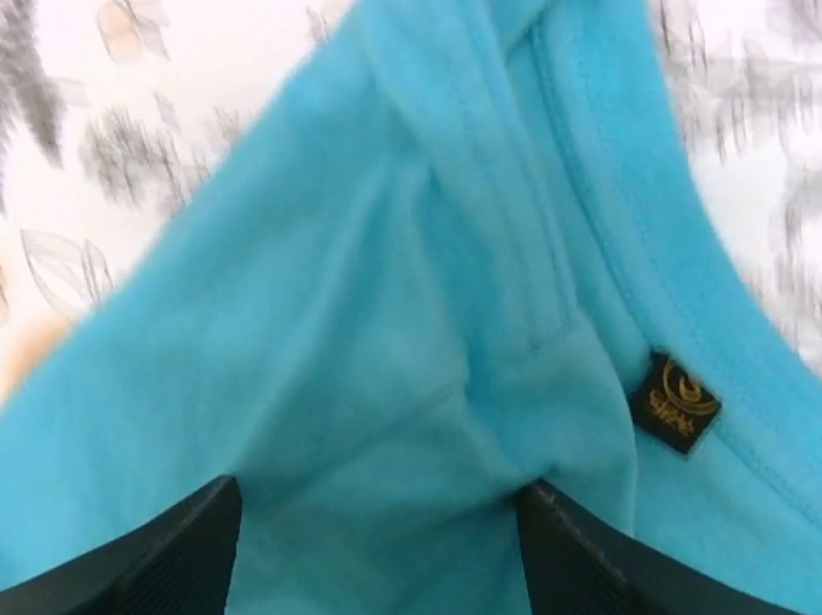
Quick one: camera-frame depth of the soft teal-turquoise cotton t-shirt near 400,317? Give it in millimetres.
about 143 millimetres
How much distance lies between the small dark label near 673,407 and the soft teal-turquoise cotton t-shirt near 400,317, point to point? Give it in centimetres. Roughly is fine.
about 6 centimetres
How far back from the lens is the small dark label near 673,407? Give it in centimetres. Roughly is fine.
about 14 centimetres
